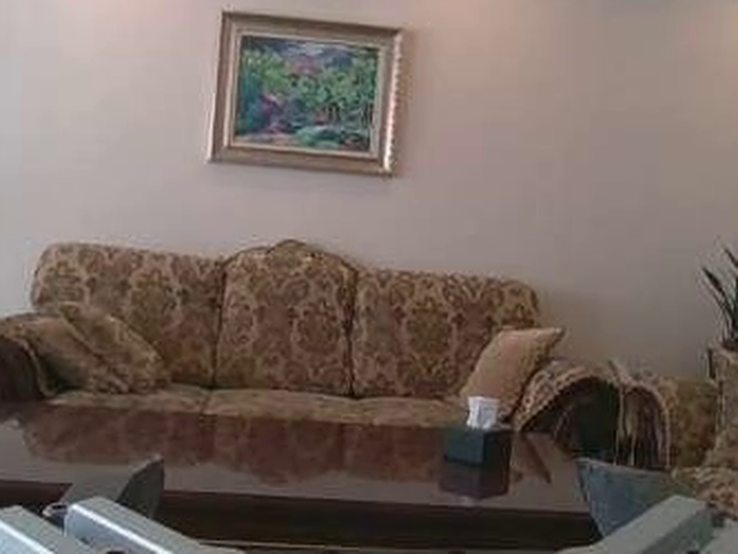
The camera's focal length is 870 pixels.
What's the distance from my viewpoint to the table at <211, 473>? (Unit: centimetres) It's about 180.2 cm away.
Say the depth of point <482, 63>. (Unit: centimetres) It's about 378.6 cm away.
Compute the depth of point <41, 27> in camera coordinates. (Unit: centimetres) About 357.2 cm from the camera.
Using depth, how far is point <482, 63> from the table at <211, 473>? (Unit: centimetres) Close to 252.8 cm.
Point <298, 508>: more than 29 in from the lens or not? yes
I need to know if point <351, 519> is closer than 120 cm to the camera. no
